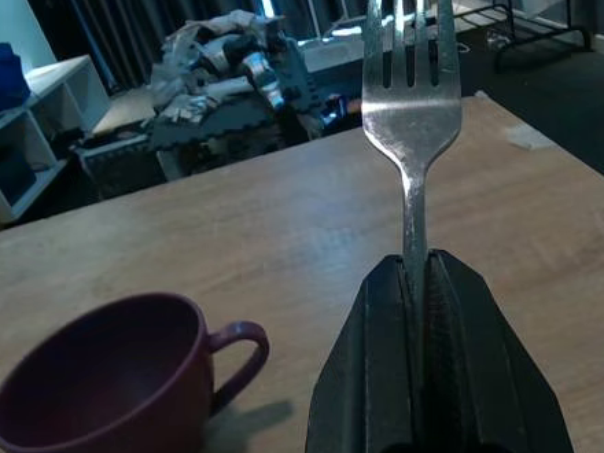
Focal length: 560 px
[request] From the camera, how far is the point at 187,131? Measure in millimetres.
[reply] 1702 millimeters
[request] How far away from the viewer does the point at 199,400 sit? Measure in millimetres.
[reply] 249 millimeters
[request] farther from camera: the point at 450,337 or the point at 441,143?
[reply] the point at 441,143
